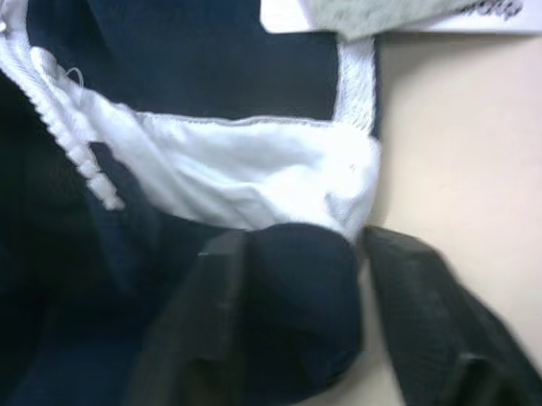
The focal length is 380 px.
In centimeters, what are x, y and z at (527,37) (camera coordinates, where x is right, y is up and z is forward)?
(6.4, 4.2, 9.6)

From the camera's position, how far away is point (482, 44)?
0.326 ft

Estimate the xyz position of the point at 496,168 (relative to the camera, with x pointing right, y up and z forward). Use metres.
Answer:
(0.058, 0.009, 0.098)

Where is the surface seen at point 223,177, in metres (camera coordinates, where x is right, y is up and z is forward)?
(-0.014, 0.008, 0.115)

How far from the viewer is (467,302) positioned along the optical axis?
0.068 metres

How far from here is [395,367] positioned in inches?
3.13

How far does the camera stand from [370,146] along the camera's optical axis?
0.341ft

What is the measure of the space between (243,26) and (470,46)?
2.41 inches

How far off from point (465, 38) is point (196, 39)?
7.4cm

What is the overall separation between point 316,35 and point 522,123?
59 mm

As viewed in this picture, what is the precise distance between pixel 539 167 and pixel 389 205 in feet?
0.122

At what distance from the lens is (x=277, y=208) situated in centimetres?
10.3

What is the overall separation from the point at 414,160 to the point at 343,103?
0.082 feet

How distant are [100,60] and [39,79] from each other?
20mm

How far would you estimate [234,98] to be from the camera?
0.374 ft

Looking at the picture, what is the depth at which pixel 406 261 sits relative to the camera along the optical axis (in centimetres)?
7.7

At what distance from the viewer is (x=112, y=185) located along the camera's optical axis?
9.8 centimetres

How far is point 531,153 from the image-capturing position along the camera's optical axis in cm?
9.6
